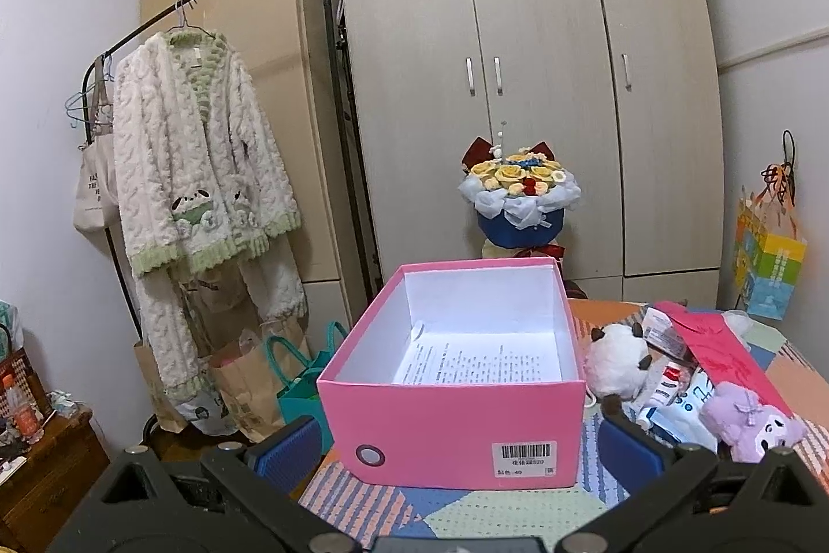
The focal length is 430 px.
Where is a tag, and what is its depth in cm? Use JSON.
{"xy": [519, 459], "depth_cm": 32.3}
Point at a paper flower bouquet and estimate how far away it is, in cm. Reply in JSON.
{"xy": [523, 193], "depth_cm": 87.8}
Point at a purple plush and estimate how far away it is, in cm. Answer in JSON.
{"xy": [754, 427], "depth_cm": 29.7}
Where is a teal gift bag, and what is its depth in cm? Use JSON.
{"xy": [298, 399], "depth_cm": 104.9}
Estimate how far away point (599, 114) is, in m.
1.031
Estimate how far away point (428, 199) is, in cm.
115.1
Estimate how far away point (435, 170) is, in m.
1.119
